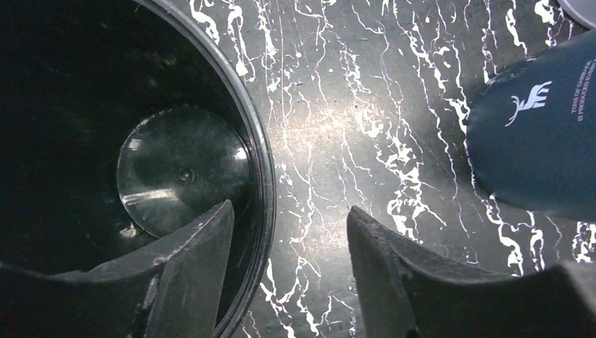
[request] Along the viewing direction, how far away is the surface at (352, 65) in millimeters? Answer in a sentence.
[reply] It's 418 millimetres away.
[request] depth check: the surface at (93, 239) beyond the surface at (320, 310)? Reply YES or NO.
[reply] NO
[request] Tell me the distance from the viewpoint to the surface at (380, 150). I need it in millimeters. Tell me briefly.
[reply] 424 millimetres.
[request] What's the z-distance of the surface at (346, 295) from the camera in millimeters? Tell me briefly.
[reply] 428 millimetres.
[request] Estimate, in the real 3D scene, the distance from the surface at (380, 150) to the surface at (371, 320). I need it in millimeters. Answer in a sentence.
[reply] My estimate is 346 millimetres.
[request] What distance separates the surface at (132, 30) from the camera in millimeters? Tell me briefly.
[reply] Roughly 191 millimetres from the viewpoint.
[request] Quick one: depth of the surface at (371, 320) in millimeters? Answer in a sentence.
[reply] It's about 102 millimetres away.
